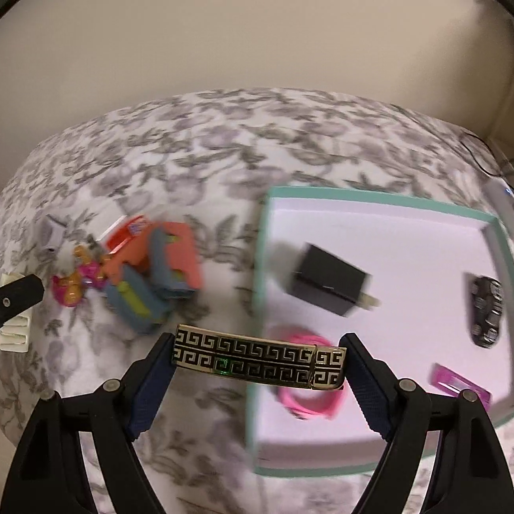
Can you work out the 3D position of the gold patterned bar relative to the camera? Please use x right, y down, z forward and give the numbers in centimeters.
[0.1, 3.6, 10.0]
